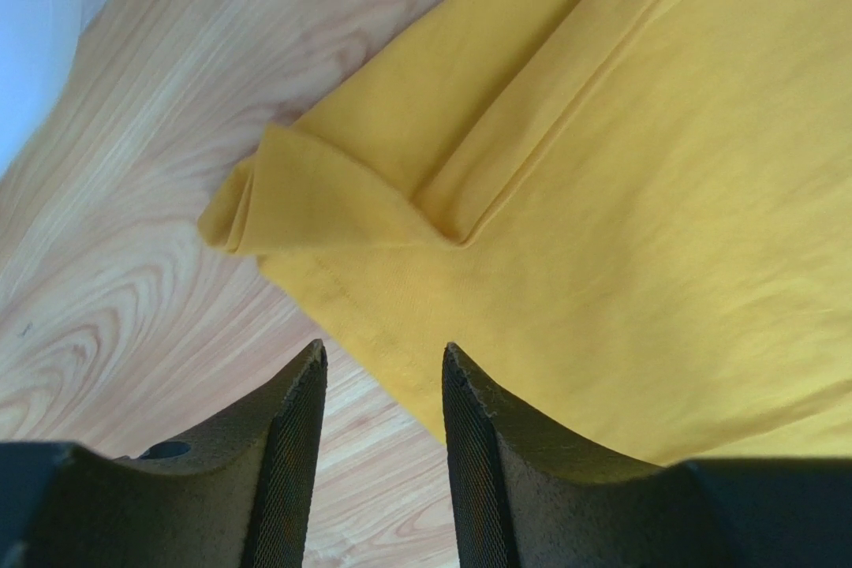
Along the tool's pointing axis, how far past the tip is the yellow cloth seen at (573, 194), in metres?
Looks like 0.069 m.
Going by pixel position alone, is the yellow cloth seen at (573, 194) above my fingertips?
Yes.
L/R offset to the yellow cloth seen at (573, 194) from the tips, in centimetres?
I'd say 7.0 cm to the right.
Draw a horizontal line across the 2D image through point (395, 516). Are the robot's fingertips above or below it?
The robot's fingertips appear above point (395, 516) in the 2D image.
